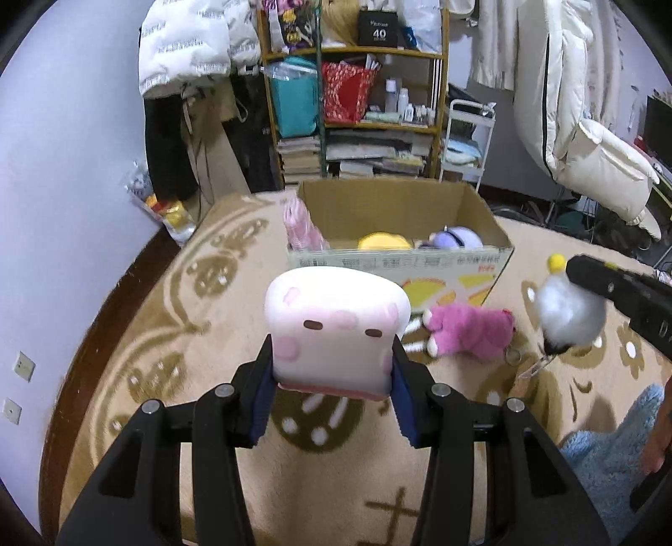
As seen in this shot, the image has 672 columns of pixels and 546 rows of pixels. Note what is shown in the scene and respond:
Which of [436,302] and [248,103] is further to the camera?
[248,103]

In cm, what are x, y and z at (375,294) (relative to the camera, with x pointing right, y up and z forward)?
(1.8, -0.9, 10.8)

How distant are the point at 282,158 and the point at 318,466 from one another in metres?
1.070

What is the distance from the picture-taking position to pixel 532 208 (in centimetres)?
106.0

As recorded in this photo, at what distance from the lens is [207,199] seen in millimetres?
1013

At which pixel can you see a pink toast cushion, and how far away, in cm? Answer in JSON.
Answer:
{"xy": [336, 328], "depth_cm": 9.9}

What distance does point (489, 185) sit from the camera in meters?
1.233

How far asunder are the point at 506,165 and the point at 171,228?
1.749 m

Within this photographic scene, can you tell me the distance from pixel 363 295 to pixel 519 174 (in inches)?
62.02

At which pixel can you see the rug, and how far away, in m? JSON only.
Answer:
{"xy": [177, 319], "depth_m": 0.330}

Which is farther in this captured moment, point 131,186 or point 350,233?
point 131,186

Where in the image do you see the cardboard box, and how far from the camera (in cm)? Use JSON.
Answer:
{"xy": [399, 256], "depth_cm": 23.4}

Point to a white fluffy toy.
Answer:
(571, 311)

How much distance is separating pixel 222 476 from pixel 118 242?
122.0 centimetres

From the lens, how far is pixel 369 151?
100.5 cm

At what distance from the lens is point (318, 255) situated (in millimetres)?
233

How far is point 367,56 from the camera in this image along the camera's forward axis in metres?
0.686

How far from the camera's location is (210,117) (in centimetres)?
79.2

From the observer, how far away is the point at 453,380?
254 mm

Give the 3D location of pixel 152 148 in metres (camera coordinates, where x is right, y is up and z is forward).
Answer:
(-0.671, 0.468, 0.713)

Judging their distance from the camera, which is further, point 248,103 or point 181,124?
point 248,103
